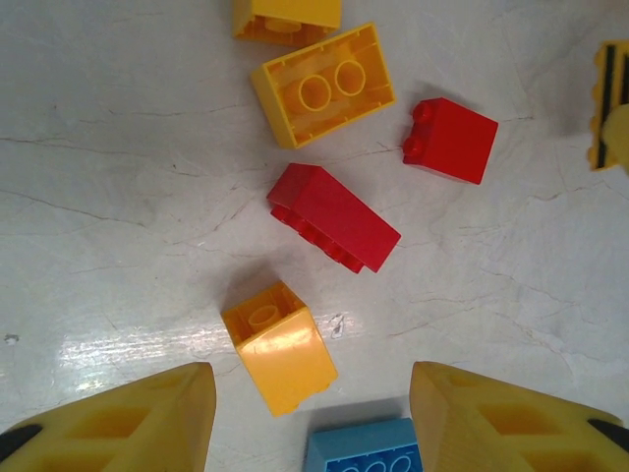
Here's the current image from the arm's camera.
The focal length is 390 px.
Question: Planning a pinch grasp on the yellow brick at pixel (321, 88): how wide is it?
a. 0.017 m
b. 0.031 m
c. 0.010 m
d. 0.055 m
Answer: b. 0.031 m

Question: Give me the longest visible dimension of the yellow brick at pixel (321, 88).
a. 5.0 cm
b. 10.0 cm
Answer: a. 5.0 cm

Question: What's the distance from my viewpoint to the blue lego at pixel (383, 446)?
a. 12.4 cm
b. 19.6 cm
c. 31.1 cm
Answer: b. 19.6 cm

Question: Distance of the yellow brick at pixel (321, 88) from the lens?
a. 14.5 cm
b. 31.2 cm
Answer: a. 14.5 cm

